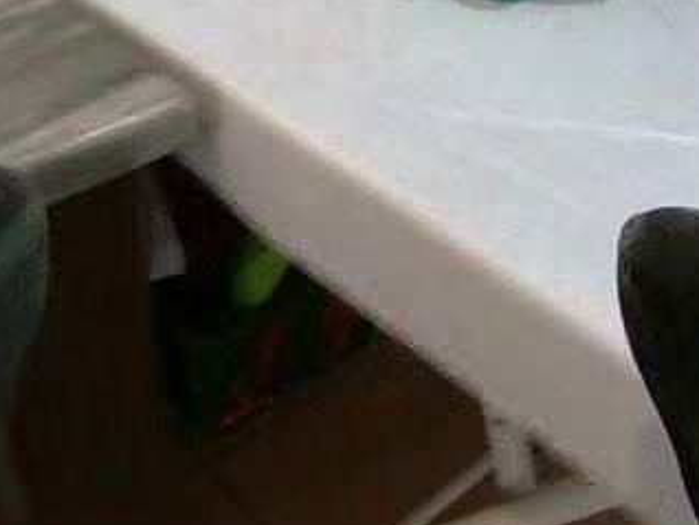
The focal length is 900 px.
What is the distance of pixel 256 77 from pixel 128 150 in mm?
45

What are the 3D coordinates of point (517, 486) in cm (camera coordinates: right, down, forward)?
(10.2, 13.6, 57.5)

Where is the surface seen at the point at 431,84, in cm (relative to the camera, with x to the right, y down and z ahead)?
(2.5, -5.4, 26.6)

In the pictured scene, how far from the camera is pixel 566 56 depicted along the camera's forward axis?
0.286 meters

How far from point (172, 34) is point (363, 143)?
8.6 cm

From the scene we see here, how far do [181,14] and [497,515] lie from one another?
40.7 centimetres

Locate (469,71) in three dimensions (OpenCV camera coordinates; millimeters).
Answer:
(37, -59, 274)

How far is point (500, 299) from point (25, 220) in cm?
13.6

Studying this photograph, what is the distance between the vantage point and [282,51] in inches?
10.89

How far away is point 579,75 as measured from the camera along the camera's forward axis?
0.905ft

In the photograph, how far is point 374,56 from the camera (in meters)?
0.278

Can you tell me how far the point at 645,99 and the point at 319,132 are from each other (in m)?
0.100

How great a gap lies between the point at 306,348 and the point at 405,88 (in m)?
0.726

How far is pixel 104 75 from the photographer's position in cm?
25.6

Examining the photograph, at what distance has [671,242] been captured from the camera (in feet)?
0.304

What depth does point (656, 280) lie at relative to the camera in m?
0.094

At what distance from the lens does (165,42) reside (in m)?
0.279

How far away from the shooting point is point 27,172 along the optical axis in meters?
0.223
